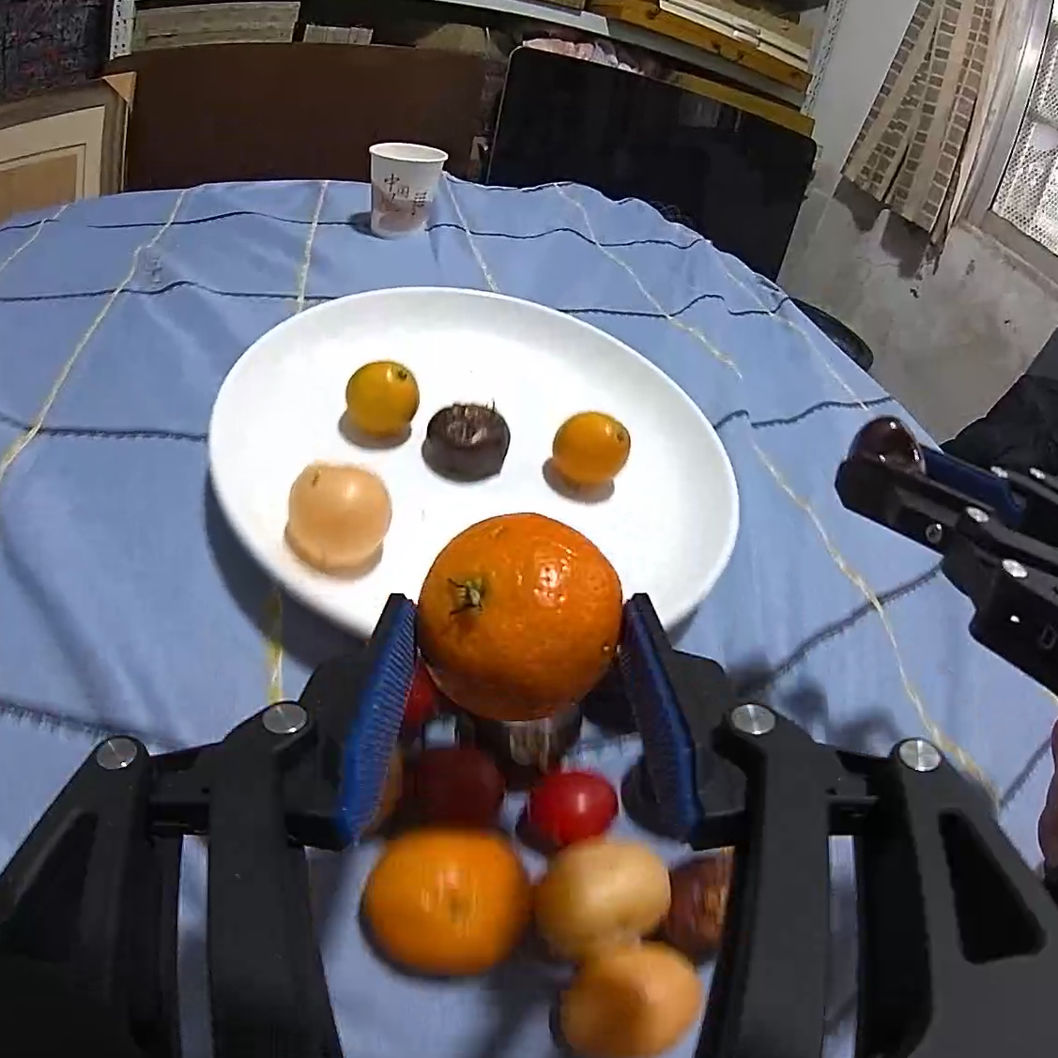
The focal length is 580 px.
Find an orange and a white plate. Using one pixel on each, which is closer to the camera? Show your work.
Orange: at (522, 601), depth ≈ 11.1 cm
White plate: at (667, 520), depth ≈ 28.5 cm
Comparison: 11.1 < 28.5
Answer: orange
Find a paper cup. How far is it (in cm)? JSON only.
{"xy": [407, 173], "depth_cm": 45.9}
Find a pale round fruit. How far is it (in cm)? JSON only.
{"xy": [605, 893], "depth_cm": 12.8}
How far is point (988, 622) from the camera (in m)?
0.093
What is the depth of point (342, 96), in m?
1.064
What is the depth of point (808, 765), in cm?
6.3
